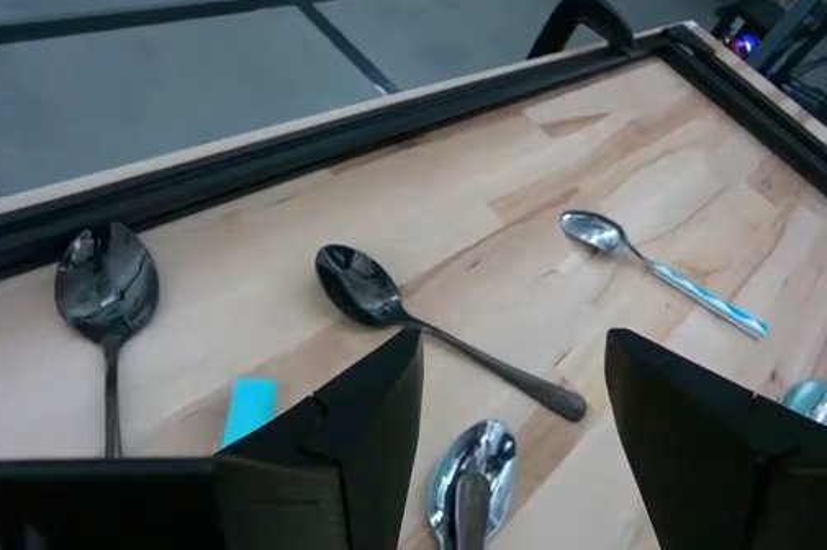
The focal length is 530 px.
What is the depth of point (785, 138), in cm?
60.8
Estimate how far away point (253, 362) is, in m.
0.250
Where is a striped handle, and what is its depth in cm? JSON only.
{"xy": [716, 305], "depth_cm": 39.8}
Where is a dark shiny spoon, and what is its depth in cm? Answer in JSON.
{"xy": [105, 270], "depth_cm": 22.8}
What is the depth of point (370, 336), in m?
0.281
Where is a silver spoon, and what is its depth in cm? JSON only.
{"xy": [585, 225], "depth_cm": 39.8}
